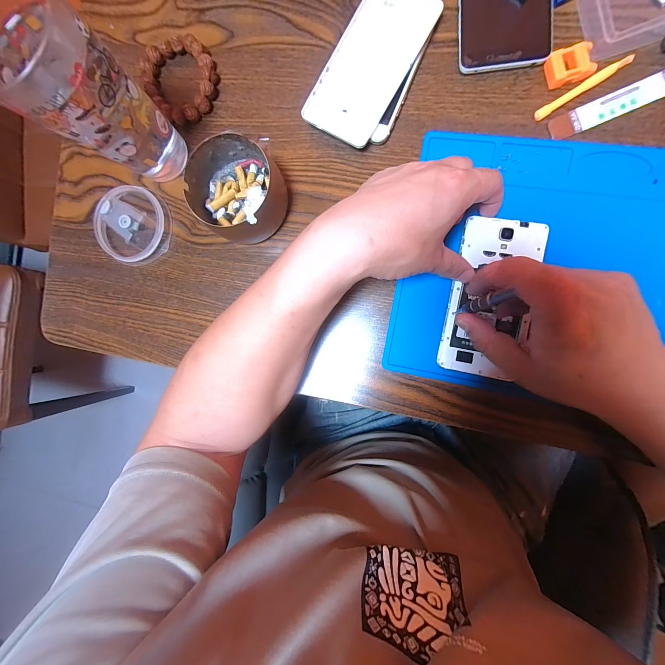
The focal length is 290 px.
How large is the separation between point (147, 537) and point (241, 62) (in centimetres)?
43.4

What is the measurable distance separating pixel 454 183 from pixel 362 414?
39.3 centimetres

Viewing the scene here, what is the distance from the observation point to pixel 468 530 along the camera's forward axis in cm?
32.1

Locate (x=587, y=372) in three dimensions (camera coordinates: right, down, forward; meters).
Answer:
(0.156, 0.025, 0.177)

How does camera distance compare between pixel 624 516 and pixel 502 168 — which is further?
pixel 624 516

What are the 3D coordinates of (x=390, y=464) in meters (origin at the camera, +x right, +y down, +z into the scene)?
(0.074, 0.170, 0.371)

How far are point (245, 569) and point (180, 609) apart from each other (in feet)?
0.164

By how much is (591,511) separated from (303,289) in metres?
0.598

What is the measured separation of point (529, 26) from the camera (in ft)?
0.851

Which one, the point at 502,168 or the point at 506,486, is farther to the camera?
the point at 506,486

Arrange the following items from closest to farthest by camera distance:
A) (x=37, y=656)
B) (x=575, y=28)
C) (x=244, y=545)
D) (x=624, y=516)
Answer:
(x=37, y=656) → (x=244, y=545) → (x=575, y=28) → (x=624, y=516)

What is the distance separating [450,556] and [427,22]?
1.628ft

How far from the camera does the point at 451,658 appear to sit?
0.186 meters

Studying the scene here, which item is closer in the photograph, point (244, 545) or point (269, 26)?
point (244, 545)

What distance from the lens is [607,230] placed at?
25.9 centimetres

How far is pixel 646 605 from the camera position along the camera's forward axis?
15.62 inches

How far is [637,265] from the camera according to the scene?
0.844 ft

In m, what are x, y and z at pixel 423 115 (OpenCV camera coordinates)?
(0.087, -0.208, 0.275)

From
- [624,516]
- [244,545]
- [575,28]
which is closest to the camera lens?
[244,545]

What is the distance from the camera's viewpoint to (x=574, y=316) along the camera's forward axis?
0.504 feet

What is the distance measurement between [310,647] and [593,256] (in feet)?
1.246

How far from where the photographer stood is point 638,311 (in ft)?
0.574

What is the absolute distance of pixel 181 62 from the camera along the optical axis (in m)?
0.317
